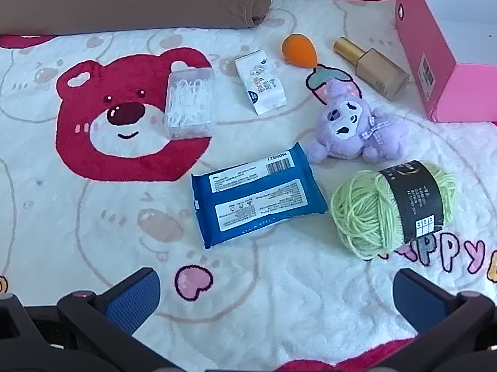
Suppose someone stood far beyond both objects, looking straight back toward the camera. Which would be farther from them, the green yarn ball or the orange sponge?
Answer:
the green yarn ball
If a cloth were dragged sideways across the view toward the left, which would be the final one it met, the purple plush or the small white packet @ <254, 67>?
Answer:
the small white packet
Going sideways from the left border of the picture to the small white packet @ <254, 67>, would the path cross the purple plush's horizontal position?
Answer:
no
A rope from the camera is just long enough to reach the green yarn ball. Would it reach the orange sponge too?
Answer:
no
